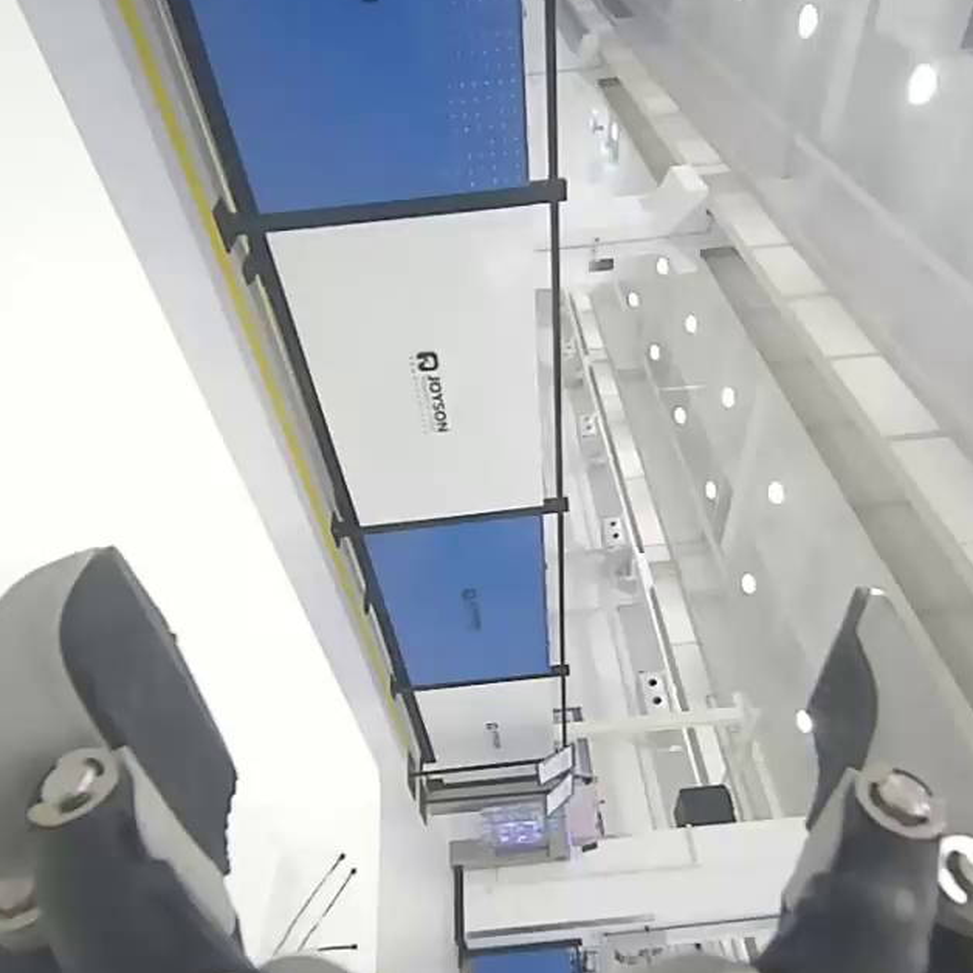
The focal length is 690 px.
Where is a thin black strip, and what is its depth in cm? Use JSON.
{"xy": [470, 205], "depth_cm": 207.8}
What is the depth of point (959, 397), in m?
4.864
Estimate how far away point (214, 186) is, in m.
2.129
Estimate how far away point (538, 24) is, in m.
1.851
